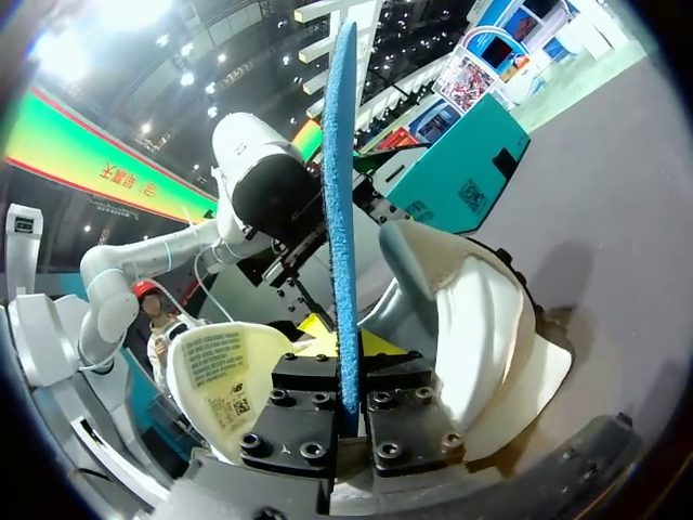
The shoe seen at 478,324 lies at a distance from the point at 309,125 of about 781.1 cm.
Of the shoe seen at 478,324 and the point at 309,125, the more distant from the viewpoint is the point at 309,125.
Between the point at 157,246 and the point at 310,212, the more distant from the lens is the point at 157,246.
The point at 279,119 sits 602.3 cm from the camera.
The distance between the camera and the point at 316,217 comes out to 20.8 cm.
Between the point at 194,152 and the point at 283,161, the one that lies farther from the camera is the point at 194,152.
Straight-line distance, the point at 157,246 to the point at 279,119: 705.7 cm.
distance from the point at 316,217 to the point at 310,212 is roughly 0.7 cm
